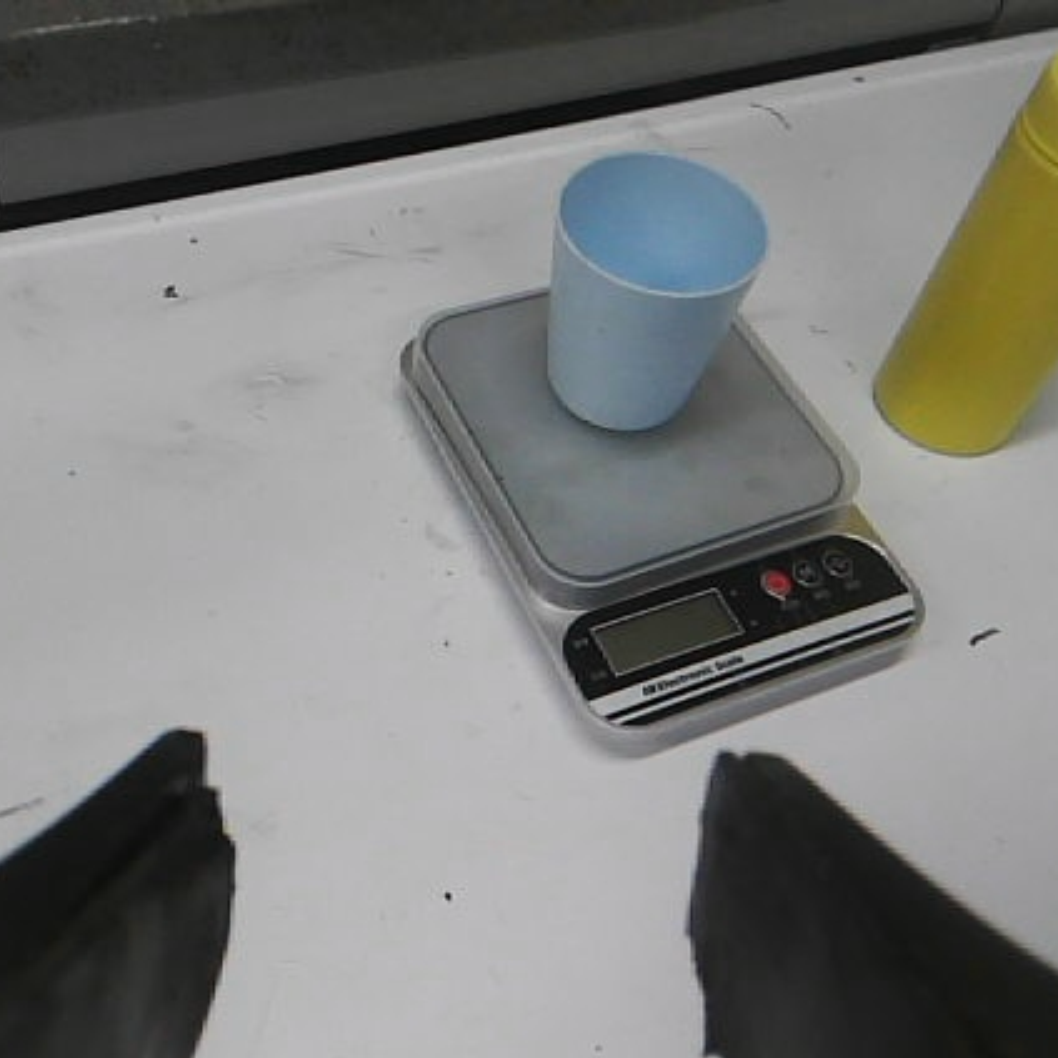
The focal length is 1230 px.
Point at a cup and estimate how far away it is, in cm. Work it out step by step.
Position in the image: (656, 236)
Opposite edges: (572, 410), (692, 163)
Size in the image = √((692 − 572)² + (410 − 163)²) = 275 px
True size ≈ 9.9 cm
Distance from the camera = focal length × true size ÷ size in the image = 1230 × 9.9 ÷ 275 = 44.3 cm
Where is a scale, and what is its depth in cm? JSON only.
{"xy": [696, 569], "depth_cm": 46.1}
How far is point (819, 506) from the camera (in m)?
0.473
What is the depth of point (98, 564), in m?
0.460
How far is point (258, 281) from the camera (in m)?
0.557
